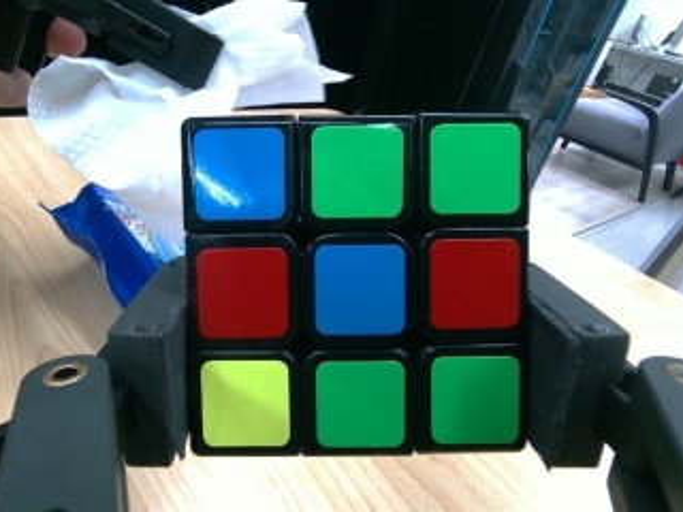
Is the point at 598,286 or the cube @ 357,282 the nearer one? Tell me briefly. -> Looks like the cube @ 357,282.
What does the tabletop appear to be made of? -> Light wood
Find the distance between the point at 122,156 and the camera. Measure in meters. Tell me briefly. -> The depth is 0.173 m.
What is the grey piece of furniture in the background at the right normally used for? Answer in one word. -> Sitting
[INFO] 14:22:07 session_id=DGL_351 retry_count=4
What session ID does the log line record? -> DGL_351
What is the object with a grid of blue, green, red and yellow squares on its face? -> A Rubik's cube
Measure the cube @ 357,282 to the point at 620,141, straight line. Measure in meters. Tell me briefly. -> I get 3.335 m.
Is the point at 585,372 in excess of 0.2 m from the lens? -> no
